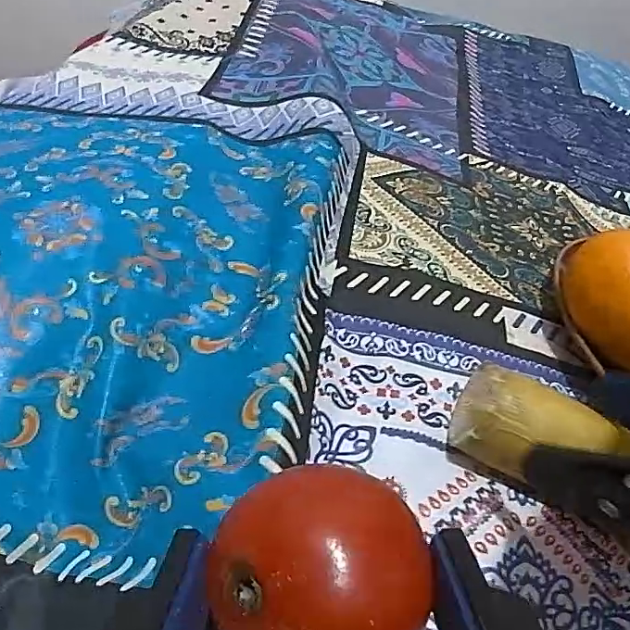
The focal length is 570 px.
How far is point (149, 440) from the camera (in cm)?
18.9
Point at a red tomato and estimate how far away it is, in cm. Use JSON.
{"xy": [319, 585], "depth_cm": 9.7}
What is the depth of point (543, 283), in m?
0.30
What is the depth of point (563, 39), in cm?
115.1
